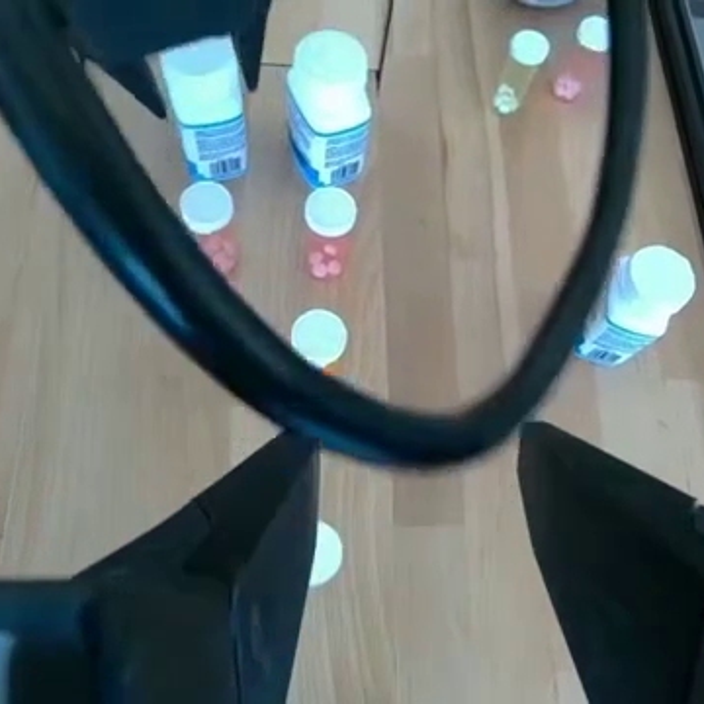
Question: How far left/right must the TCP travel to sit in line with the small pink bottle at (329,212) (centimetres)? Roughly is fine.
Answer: Left by 2 cm

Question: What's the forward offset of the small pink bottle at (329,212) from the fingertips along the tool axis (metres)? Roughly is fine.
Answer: Approximately 0.23 m

